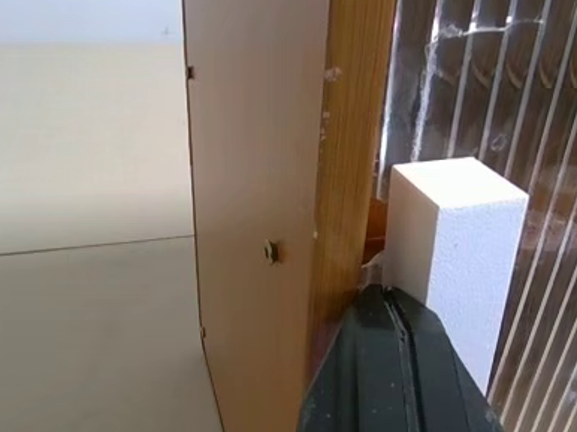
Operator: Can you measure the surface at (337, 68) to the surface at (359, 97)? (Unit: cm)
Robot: 0.6 cm.
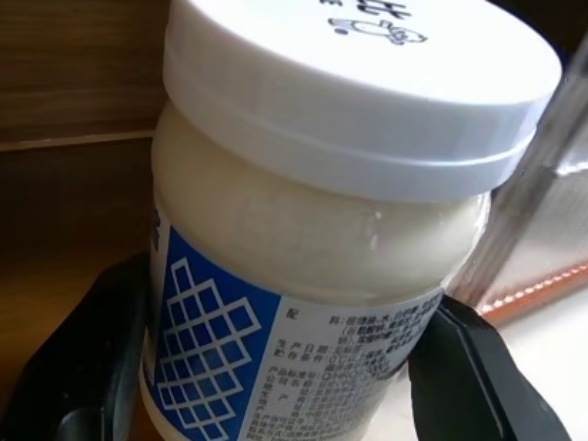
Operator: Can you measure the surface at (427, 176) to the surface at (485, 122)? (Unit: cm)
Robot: 0.8 cm.
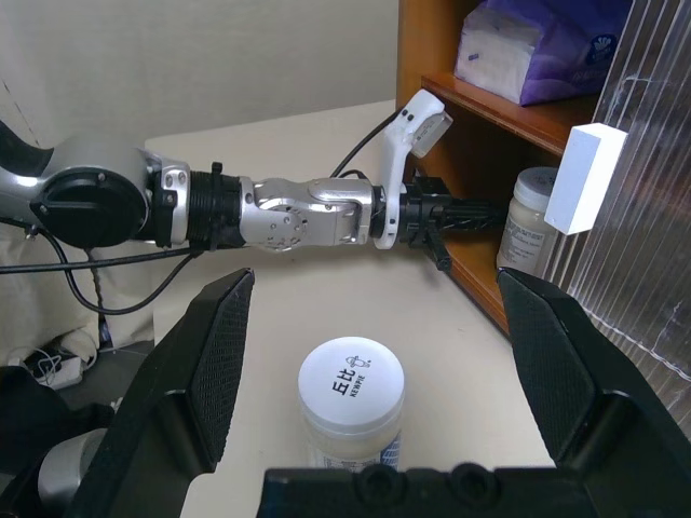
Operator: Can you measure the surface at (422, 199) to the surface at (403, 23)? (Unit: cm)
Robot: 13.6 cm.
